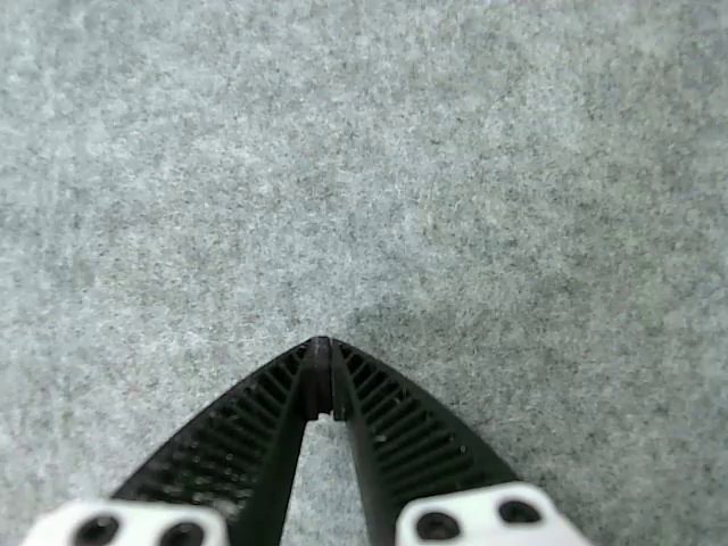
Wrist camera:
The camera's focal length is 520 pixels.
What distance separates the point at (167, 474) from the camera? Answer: Roughly 3 inches
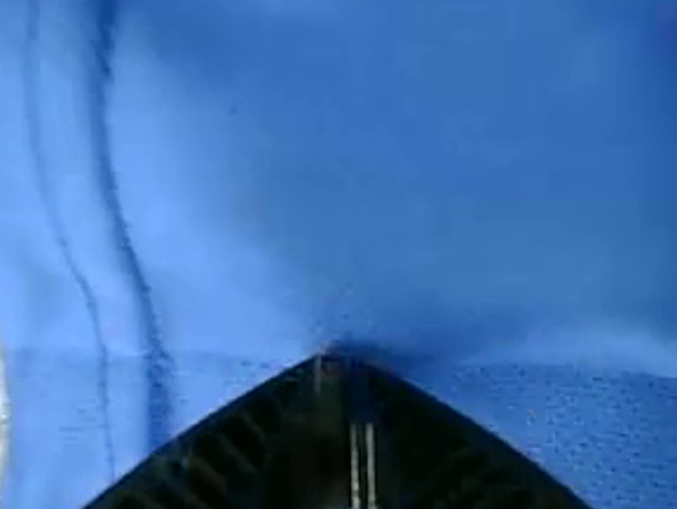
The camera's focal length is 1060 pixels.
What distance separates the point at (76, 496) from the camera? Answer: Roughly 6 inches
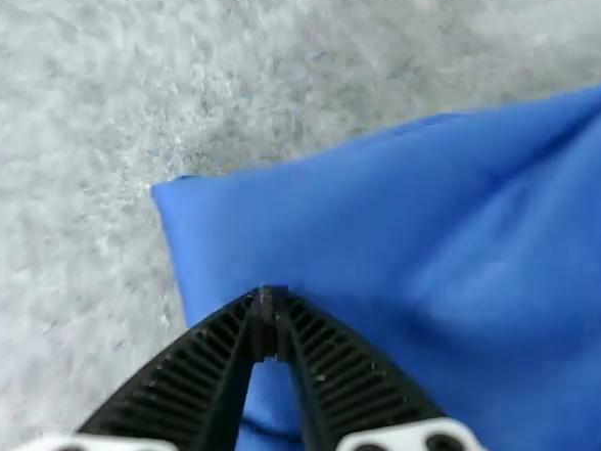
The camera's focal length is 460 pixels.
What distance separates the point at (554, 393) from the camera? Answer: Roughly 5 inches
